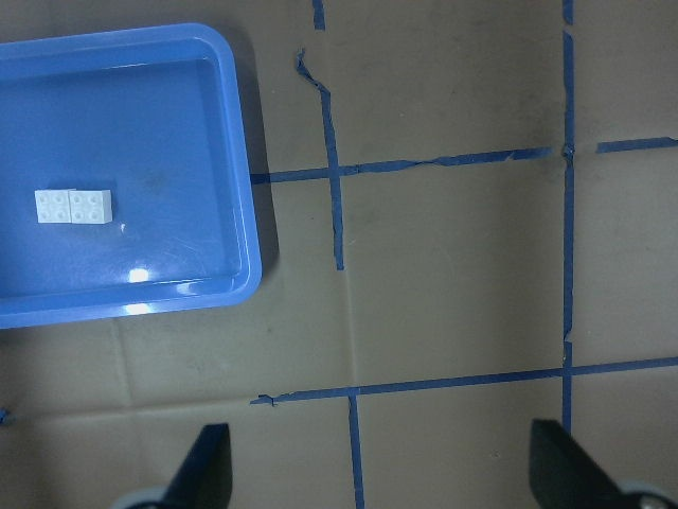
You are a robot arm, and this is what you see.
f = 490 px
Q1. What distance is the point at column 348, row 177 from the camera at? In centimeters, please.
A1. It's 50 cm away.

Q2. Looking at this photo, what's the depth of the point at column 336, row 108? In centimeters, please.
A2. The depth is 48 cm.

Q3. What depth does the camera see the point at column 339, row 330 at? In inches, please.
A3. It's 21 in away.

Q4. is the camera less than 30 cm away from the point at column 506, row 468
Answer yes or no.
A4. No.

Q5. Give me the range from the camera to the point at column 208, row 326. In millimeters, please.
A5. I'd say 524 mm.

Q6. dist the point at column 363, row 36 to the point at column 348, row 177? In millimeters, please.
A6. I get 135 mm.

